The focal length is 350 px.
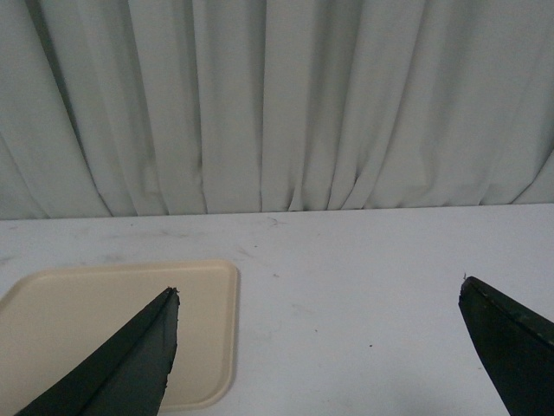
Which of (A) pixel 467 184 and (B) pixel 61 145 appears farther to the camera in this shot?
(A) pixel 467 184

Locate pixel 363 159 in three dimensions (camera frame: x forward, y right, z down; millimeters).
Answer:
(577, 145, -89)

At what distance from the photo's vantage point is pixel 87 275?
1.652 feet

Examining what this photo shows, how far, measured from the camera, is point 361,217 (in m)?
0.639

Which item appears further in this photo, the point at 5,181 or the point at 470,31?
the point at 5,181

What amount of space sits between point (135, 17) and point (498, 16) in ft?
1.575

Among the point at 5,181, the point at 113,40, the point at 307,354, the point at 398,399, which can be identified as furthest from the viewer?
the point at 5,181

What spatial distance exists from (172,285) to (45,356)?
0.163 meters

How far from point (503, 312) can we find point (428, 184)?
59.6 centimetres

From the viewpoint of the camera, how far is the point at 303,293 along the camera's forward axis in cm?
47.2

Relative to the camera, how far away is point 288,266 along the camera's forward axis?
20.52 inches

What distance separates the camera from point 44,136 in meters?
0.535

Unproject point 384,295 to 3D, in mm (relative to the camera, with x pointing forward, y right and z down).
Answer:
(469, 146, 113)

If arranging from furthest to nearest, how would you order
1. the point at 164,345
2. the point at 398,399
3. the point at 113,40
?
1. the point at 113,40
2. the point at 398,399
3. the point at 164,345

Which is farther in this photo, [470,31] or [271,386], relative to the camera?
[470,31]

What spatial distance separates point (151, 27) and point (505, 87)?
1.702 ft

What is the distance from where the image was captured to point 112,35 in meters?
0.454

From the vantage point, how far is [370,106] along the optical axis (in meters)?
0.521

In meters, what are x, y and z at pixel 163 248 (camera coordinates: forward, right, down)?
(0.562, -0.186, 0.059)

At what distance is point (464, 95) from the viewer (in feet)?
1.725

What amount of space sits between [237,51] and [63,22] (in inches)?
9.29

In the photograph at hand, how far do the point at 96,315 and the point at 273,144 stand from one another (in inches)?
13.73

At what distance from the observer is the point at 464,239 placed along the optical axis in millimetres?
578
